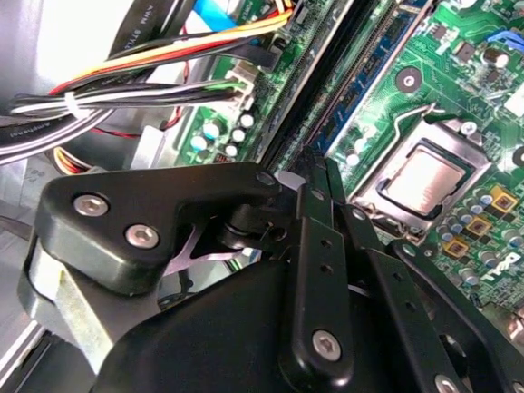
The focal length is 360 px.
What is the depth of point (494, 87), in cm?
16.5
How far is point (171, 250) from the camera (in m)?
0.075
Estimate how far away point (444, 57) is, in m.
0.159
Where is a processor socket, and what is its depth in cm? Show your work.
Location: (413, 185)
Opposite edges: (383, 218), (460, 134)
Span in the image = √((460 - 383)² + (218 - 134)²) = 114 px
True span ≈ 5.9 cm
Distance from the camera = focal length × true span / span in the image = 360 × 5.9 / 114 = 18.6 cm
